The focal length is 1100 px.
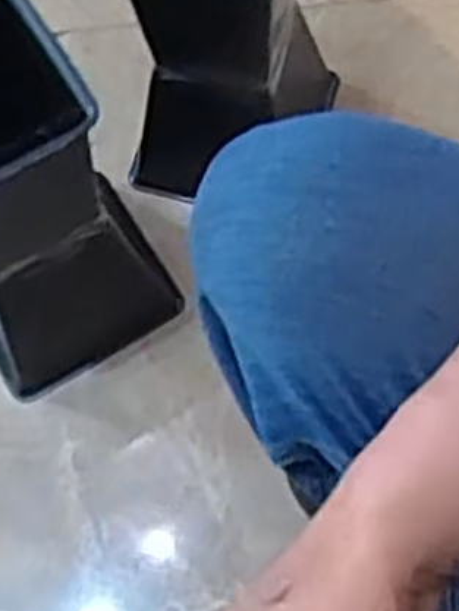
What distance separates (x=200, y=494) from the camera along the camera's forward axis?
83.9cm

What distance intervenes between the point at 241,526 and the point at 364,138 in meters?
0.461

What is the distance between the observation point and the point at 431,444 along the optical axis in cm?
36.6

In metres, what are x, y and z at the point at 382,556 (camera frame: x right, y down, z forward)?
(0.049, 0.080, 0.357)

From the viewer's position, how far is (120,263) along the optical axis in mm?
829

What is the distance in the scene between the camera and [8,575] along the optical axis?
0.818 meters

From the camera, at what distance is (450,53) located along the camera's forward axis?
37.10 inches

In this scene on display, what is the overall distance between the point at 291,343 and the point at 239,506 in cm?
41.7

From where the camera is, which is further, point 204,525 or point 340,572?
point 204,525

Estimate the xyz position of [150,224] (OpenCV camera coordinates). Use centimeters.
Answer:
(-6.6, -6.7, 92.3)

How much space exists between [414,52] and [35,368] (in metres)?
0.420

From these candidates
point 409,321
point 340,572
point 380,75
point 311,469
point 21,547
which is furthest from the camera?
point 380,75

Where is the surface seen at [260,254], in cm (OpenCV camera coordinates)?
(1.2, -2.0, 42.7)

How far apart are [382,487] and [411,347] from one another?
0.079 m

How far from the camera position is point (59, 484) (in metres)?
0.840

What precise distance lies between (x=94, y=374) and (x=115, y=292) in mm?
67

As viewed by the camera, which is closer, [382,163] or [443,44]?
[382,163]

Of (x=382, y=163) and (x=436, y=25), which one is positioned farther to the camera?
(x=436, y=25)

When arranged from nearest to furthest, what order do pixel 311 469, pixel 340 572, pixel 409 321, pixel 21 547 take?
1. pixel 340 572
2. pixel 409 321
3. pixel 311 469
4. pixel 21 547

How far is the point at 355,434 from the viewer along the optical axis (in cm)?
45.5

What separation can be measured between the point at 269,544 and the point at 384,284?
0.452 meters

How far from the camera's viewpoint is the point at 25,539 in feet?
2.716

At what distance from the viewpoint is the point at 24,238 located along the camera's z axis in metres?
0.817
